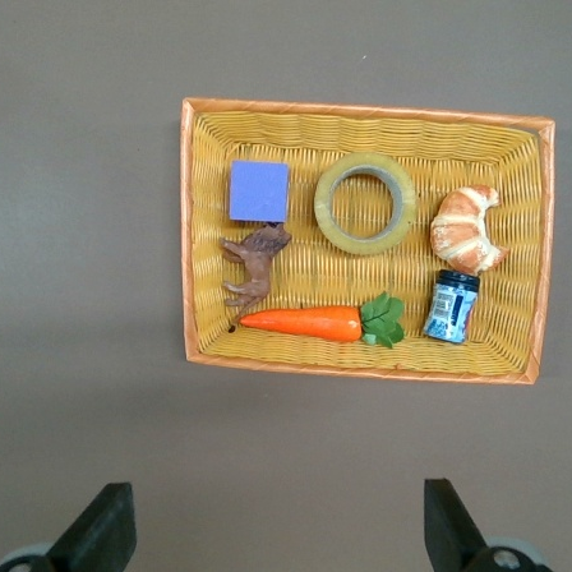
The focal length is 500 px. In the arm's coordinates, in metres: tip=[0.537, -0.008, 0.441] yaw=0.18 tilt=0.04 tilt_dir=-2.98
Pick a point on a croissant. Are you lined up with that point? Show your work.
Croissant: pixel (459, 239)
Spot straight below the gripper: (314, 318)
Offset right in the picture ~ 0.160 m
Offset up in the picture ~ 0.088 m
Picture right, in the arm's axes = (cos(yaw), sin(yaw)) = (cos(0.18), sin(0.18)) = (0.984, 0.179)
Picture up, in the arm's axes = (-sin(yaw), cos(yaw)) = (-0.179, 0.984)
Move = offset right * picture right + offset up * picture up = 0.160 * (0.984, 0.179) + 0.088 * (-0.179, 0.984) = (0.142, 0.115) m
Goal = tip + move = (0.537, -0.008) + (0.142, 0.115) = (0.679, 0.107) m
Distance to move = sqrt(0.142**2 + 0.115**2) = 0.183 m
Lined up (within 0.02 m)? 0.183 >= 0.02, so no
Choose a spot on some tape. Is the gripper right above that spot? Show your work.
Tape: pixel (374, 165)
Spot straight below the gripper: (314, 318)
Offset right in the picture ~ 0.068 m
Offset up in the picture ~ 0.169 m
Picture right, in the arm's axes = (cos(yaw), sin(yaw)) = (cos(0.18), sin(0.18)) = (0.984, 0.179)
Picture up, in the arm's axes = (-sin(yaw), cos(yaw)) = (-0.179, 0.984)
Move = offset right * picture right + offset up * picture up = 0.068 * (0.984, 0.179) + 0.169 * (-0.179, 0.984) = (0.037, 0.178) m
Goal = tip + move = (0.537, -0.008) + (0.037, 0.178) = (0.574, 0.170) m
Distance to move = sqrt(0.037**2 + 0.178**2) = 0.182 m
Lined up (within 0.02 m)? 0.182 >= 0.02, so no
